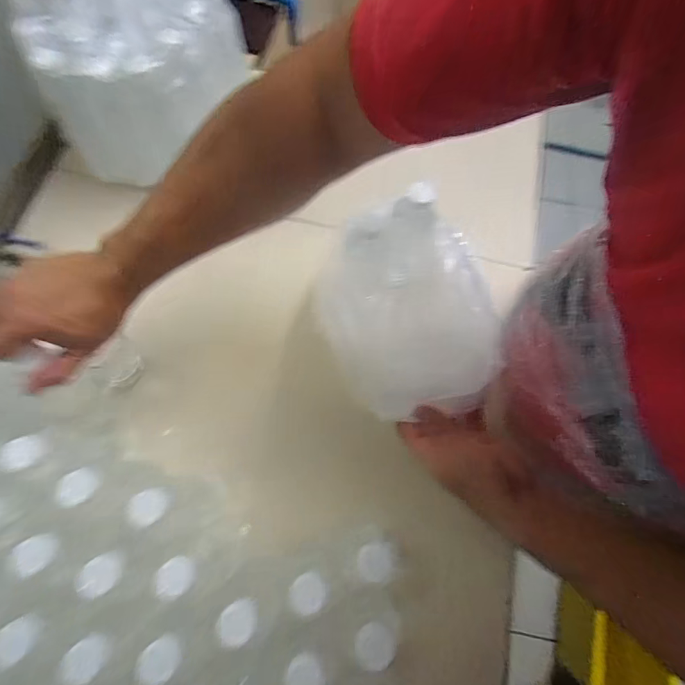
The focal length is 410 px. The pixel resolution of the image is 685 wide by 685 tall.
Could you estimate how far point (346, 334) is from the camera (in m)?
0.483

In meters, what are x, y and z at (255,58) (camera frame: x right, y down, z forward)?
(-0.163, -0.538, 0.785)

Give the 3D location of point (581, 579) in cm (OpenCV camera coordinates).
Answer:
(19.9, 19.7, 33.9)

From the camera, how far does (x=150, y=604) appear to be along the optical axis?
35.8 cm

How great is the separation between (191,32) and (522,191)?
475 mm

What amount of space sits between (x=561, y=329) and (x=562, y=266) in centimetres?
5.3

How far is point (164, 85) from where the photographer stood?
50.4cm

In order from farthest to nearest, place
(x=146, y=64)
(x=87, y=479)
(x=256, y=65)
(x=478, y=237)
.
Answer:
(x=256, y=65), (x=478, y=237), (x=146, y=64), (x=87, y=479)

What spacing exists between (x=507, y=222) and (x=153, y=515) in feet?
1.901

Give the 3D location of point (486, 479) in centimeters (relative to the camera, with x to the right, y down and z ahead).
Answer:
(13.5, 12.8, 38.0)

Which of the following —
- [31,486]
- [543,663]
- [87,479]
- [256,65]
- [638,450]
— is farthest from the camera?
[543,663]

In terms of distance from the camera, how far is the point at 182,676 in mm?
330

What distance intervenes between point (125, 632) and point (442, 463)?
1.010 ft

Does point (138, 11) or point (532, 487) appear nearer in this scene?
point (532, 487)

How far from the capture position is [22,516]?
34.7cm

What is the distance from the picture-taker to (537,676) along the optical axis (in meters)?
1.101

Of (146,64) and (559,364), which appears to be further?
(146,64)

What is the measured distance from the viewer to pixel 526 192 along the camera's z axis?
0.580m

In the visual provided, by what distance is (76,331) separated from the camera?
34.8cm

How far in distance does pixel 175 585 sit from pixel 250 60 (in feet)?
2.805

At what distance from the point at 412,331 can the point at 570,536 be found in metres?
0.243

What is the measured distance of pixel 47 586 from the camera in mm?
338

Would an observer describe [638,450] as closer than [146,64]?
Yes
